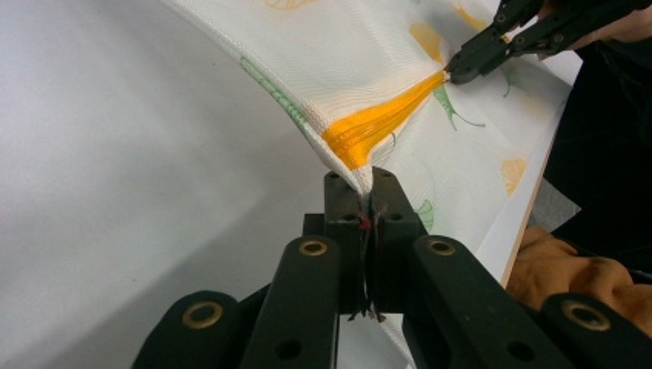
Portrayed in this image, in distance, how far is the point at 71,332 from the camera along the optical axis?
91mm

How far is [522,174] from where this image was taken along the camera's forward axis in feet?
0.81

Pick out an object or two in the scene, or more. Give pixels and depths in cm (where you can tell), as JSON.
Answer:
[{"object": "cloth", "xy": [362, 53]}, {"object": "orange band", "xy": [377, 122]}, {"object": "white sheet", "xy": [116, 168], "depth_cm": 11.6}]

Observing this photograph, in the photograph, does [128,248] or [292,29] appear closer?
[128,248]

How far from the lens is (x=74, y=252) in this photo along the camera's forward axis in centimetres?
10.0

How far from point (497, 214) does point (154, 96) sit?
201mm

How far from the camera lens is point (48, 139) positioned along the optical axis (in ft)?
0.36

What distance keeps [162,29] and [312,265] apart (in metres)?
0.14

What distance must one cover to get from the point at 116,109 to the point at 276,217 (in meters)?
0.07

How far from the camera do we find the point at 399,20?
268mm

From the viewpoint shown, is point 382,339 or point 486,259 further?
point 486,259

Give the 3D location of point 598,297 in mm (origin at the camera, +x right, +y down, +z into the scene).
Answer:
(197, 82, 239)

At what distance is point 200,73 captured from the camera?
15.2cm

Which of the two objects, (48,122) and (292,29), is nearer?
(48,122)

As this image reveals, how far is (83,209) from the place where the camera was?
106 mm

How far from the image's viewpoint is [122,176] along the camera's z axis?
116mm

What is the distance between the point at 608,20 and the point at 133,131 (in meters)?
0.28

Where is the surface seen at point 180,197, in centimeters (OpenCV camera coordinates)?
(-5.3, 0.5, 12.2)
